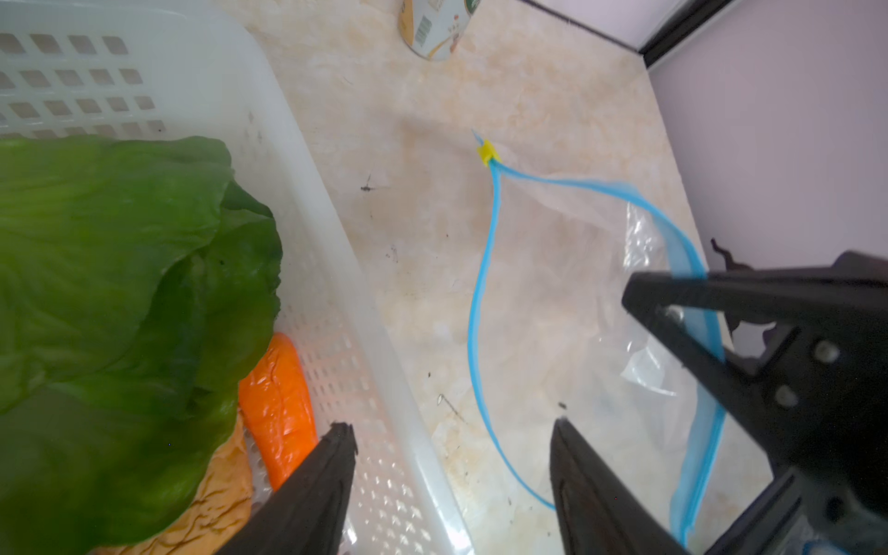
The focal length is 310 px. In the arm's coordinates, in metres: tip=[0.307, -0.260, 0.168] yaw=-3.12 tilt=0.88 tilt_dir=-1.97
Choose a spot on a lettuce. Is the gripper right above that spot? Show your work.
Lettuce: pixel (140, 249)
Where the gripper would land: (394, 421)
Error right in the picture ≈ -0.093 m
Error up in the picture ≈ 0.054 m
Picture right, in the arm's axes = (cos(yaw), sin(yaw)) = (cos(-3.12), sin(-3.12)) = (-1.000, -0.022)
Picture up, in the arm's axes = (-sin(yaw), cos(yaw)) = (0.022, -1.000)
Move = error right * picture right + error up * picture up = -0.093 * (-1.000, -0.022) + 0.054 * (0.022, -1.000) = (0.094, -0.052) m
Goal = tip + move = (0.307, -0.260) + (0.094, -0.052) = (0.401, -0.312) m
Length of the move = sqrt(0.094^2 + (-0.052)^2) = 0.107 m
Lined up (within 0.02 m)? 0.107 >= 0.02, so no
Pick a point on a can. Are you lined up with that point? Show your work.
Can: pixel (433, 21)
Where the gripper would land: (394, 421)
Error right in the picture ≈ 0.038 m
Error up in the picture ≈ 0.314 m
Picture right, in the arm's axes = (cos(yaw), sin(yaw)) = (cos(-3.12), sin(-3.12)) = (-1.000, -0.022)
Picture up, in the arm's axes = (-sin(yaw), cos(yaw)) = (0.022, -1.000)
Move = error right * picture right + error up * picture up = 0.038 * (-1.000, -0.022) + 0.314 * (0.022, -1.000) = (-0.031, -0.315) m
Goal = tip + move = (0.307, -0.260) + (-0.031, -0.315) = (0.276, -0.575) m
Length of the move = sqrt((-0.031)^2 + (-0.315)^2) = 0.317 m
Lined up (within 0.02 m)? 0.317 >= 0.02, so no
